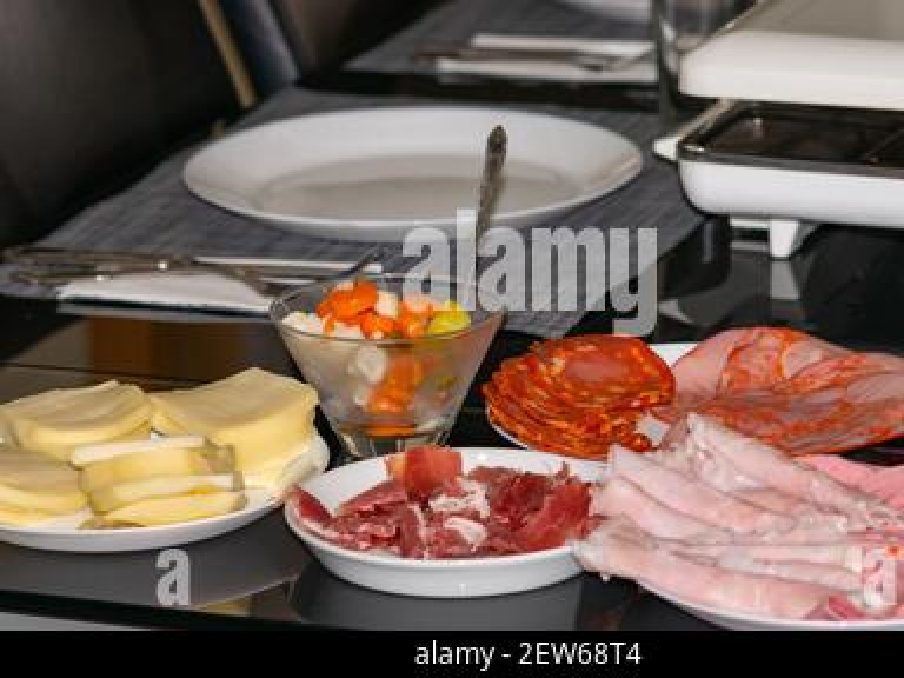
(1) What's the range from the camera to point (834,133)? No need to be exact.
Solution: 2.0 meters
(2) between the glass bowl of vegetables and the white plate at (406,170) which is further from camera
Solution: the white plate
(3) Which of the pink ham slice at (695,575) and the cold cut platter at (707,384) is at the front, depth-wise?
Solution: the pink ham slice
